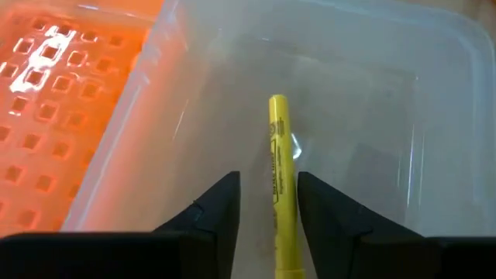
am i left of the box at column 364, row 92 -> Yes
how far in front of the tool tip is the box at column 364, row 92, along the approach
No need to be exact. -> Approx. 0.04 m
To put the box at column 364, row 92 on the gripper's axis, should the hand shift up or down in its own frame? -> Up
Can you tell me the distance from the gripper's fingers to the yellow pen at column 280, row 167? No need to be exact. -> Approx. 0.01 m
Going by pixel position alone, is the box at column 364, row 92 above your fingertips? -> Yes
